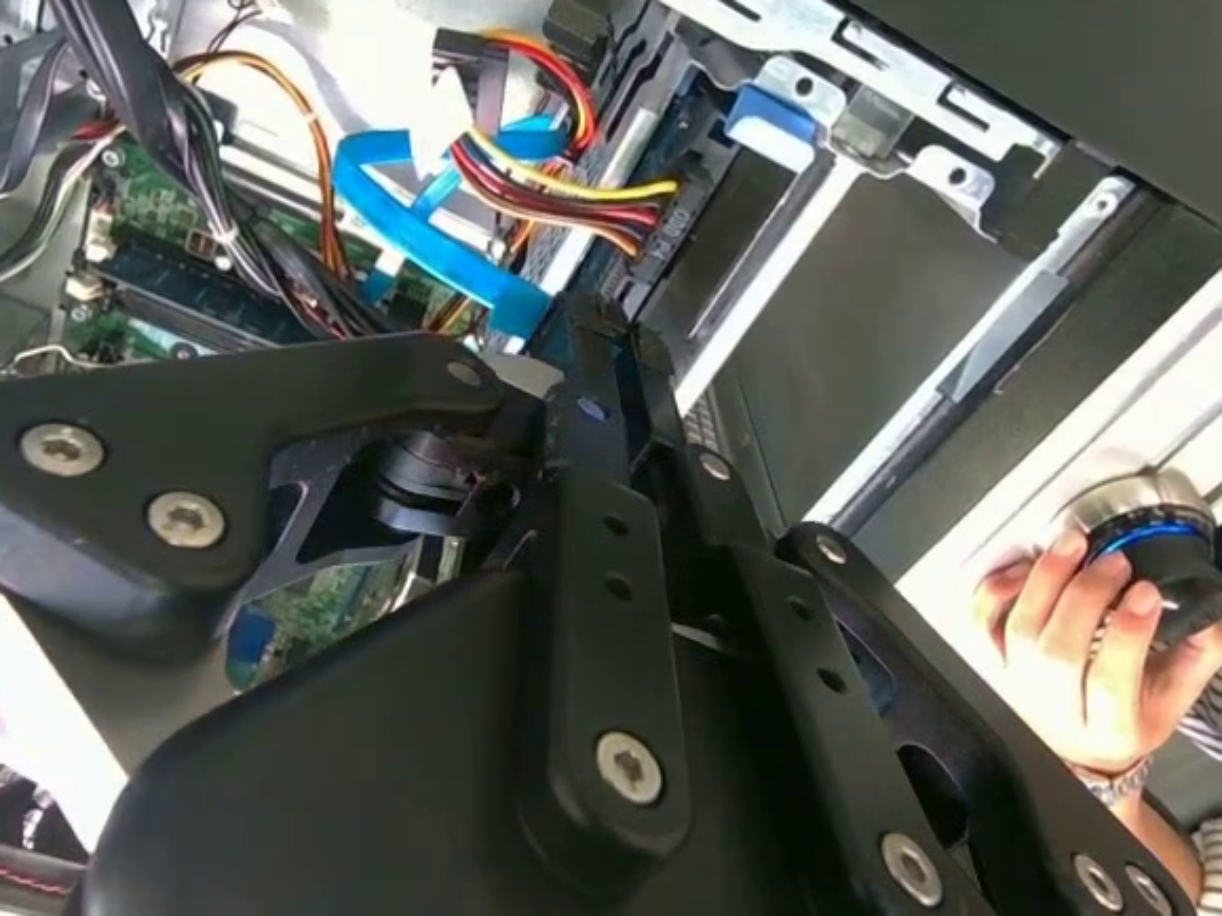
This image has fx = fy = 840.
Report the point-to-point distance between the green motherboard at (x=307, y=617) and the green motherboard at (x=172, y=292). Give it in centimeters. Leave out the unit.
20.4
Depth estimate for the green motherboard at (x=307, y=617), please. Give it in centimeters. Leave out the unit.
44.1
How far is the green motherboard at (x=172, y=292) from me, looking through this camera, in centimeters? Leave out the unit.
30.7
